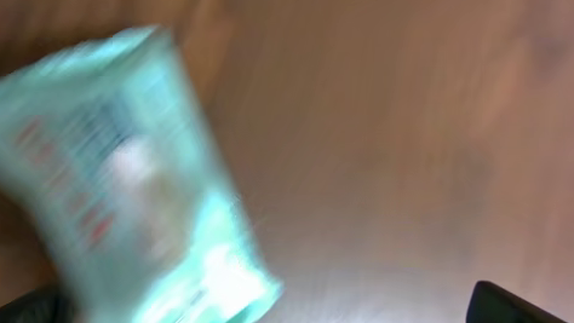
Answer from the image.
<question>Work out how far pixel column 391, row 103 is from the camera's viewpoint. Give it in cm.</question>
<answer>22.8 cm</answer>
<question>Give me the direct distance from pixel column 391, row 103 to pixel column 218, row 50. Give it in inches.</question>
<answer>4.0 in</answer>
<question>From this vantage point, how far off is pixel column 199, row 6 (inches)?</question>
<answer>7.4 in</answer>
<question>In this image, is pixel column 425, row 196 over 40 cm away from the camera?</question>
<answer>No</answer>
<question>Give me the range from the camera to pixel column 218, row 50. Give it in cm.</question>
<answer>18.9 cm</answer>
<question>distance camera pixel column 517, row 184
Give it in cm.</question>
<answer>26.3 cm</answer>
